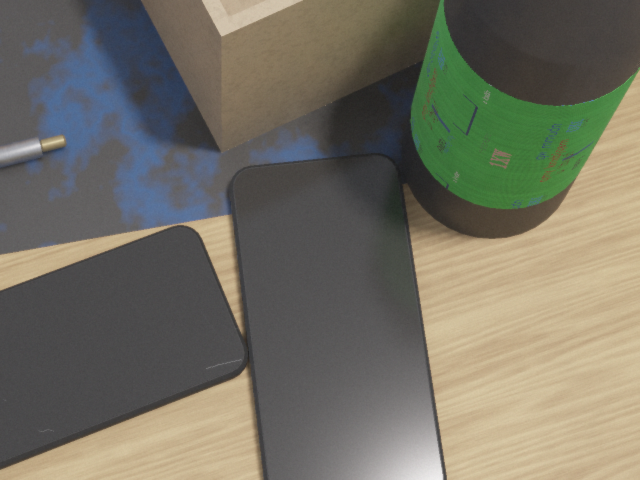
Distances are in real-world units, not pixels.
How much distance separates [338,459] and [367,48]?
17.0 centimetres

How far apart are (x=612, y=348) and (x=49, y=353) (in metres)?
0.235

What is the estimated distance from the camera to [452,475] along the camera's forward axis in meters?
0.699

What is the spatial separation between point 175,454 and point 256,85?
15.4 cm

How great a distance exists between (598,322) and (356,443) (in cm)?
11.8

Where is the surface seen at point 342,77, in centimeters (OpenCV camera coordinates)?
(1.0, -6.9, 72.4)

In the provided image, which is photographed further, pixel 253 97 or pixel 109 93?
pixel 109 93

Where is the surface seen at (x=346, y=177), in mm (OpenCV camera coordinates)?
(11, -27, 727)

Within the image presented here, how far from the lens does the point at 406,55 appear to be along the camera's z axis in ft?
2.422

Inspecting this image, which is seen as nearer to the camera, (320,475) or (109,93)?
(320,475)

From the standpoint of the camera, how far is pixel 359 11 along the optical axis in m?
0.665

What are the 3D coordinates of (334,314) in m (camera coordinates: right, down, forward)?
(0.006, 0.031, 0.708)

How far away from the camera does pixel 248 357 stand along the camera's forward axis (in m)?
0.709

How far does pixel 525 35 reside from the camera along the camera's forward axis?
54.9 cm

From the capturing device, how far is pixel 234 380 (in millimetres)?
706

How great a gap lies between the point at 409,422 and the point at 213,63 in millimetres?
167

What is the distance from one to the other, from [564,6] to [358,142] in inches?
8.49

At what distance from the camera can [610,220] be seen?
736mm

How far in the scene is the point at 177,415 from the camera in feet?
2.297

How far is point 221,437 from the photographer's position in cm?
69.8
